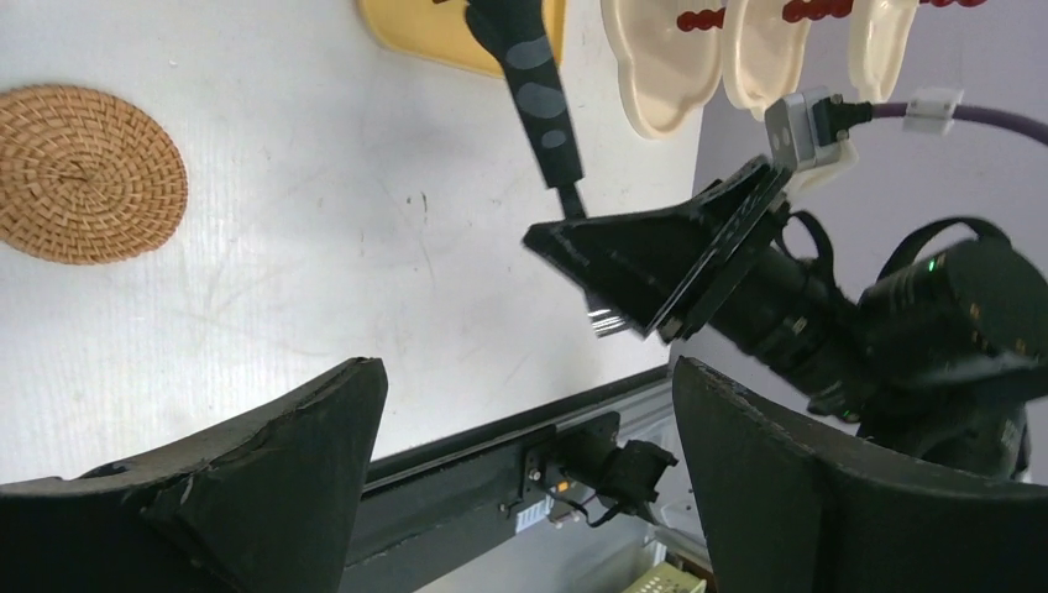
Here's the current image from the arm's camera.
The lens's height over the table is 39.6 cm.
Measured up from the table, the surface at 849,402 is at 33.9 cm.
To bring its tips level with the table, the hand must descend 29.9 cm.
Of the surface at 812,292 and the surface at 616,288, the surface at 616,288 is lower.
